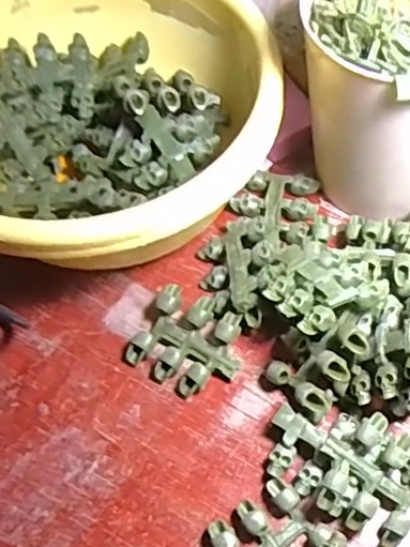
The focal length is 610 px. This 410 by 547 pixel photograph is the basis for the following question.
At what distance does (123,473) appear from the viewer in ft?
1.114

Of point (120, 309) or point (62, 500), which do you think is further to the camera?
point (120, 309)

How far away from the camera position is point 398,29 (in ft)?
1.087

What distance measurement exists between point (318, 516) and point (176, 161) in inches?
8.99

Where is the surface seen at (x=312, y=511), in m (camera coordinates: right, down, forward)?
(0.056, 0.127, 0.309)

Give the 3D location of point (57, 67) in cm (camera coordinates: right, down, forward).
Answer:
(-9.0, -12.6, 44.4)

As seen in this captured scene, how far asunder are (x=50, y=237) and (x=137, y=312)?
8.5 centimetres

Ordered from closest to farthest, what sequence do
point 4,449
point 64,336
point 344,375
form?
point 344,375 → point 4,449 → point 64,336

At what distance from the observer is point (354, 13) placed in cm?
33.6

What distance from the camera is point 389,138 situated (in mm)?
351

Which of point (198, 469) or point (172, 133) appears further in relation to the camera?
point (172, 133)

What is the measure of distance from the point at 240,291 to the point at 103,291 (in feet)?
0.313

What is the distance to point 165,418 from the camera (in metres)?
0.358

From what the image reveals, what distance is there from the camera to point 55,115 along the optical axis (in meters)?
0.433

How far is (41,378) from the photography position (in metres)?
0.380

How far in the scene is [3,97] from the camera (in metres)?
0.427

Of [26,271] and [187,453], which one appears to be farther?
[26,271]

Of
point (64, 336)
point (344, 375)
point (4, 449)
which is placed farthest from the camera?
point (64, 336)

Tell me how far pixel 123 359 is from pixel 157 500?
91 mm

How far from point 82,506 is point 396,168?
0.266 m

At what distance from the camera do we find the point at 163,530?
319mm

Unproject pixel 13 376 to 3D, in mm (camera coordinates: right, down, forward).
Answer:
(-113, 64, 383)
